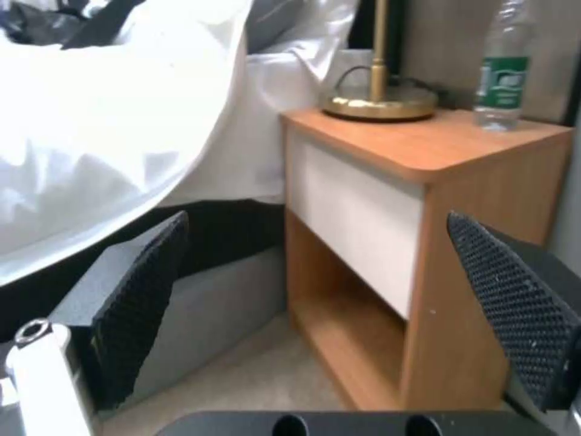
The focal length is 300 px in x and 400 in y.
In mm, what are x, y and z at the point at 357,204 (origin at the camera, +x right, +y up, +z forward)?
(101, 15, 450)

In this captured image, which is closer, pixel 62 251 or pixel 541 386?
pixel 541 386

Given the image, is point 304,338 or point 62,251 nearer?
point 62,251

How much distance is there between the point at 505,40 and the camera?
40.9cm

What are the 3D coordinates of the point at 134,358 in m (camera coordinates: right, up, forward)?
(-0.044, -0.030, 0.082)

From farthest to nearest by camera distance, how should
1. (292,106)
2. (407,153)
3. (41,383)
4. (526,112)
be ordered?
(292,106) → (526,112) → (407,153) → (41,383)

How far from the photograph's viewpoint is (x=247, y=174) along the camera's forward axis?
611 mm

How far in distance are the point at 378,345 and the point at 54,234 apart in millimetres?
675

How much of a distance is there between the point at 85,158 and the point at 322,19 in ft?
1.643

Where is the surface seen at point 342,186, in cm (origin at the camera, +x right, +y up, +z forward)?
(8.3, 3.8, 47.6)

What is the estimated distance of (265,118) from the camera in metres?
0.603

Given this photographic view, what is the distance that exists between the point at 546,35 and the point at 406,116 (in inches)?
8.64

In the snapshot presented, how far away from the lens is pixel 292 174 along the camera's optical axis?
0.631 meters

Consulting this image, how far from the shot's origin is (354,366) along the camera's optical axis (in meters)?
0.676

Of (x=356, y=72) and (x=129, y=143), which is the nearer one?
(x=129, y=143)

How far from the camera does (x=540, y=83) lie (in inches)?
18.04

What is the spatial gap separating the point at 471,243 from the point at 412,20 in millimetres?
663

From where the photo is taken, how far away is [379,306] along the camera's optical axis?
0.828m

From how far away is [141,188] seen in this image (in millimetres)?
461

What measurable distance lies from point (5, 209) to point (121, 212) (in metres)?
0.145

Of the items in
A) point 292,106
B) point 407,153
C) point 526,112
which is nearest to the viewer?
point 407,153

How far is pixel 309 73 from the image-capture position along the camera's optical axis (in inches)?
24.12

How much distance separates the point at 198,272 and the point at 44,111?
13.41 inches
